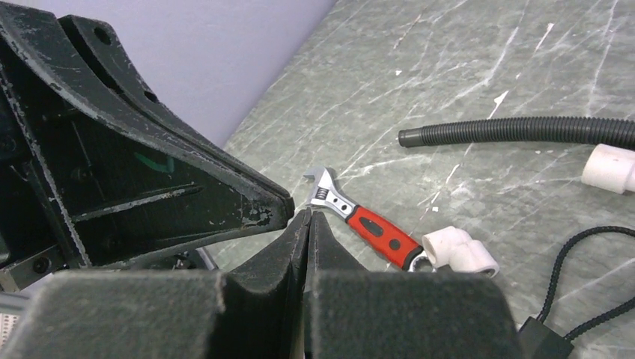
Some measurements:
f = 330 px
- If you had to point to where the white elbow fitting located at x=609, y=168 is, would you point right or left of centre?
= right
- Moving the white elbow fitting away from the photo's centre by pushing: which side is the pusher on, left or right?
= left
